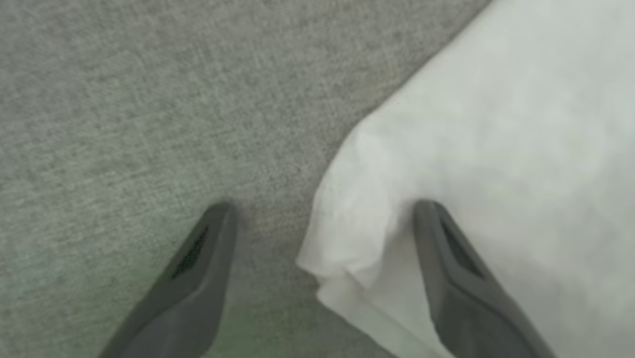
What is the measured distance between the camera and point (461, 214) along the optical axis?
96 millimetres

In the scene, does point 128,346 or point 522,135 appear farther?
point 522,135

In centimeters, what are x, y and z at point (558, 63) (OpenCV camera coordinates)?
(4.6, -2.2, 8.6)

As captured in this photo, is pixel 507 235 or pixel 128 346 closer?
pixel 128 346

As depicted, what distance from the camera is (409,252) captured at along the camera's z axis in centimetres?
9.8

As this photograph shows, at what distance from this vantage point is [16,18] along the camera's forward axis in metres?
0.09

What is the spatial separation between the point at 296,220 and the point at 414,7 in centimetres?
4.7

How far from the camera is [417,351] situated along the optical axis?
10.0 cm

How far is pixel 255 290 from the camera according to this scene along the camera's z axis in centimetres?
9.7

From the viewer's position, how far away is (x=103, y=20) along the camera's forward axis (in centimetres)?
8.7

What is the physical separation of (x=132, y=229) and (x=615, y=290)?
10.4 cm

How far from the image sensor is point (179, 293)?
0.08 m

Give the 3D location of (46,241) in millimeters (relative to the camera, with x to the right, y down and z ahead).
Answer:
(-58, 13, 96)

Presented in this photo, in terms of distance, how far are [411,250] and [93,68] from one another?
0.07 meters

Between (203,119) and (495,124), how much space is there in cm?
5.7

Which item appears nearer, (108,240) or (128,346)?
(128,346)

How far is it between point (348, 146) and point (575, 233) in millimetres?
51

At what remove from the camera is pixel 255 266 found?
0.10 m

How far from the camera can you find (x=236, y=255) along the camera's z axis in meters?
0.10

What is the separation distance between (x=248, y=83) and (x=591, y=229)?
0.250 ft

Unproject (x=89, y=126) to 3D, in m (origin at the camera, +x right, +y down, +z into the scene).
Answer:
(-0.046, -0.011, 0.091)
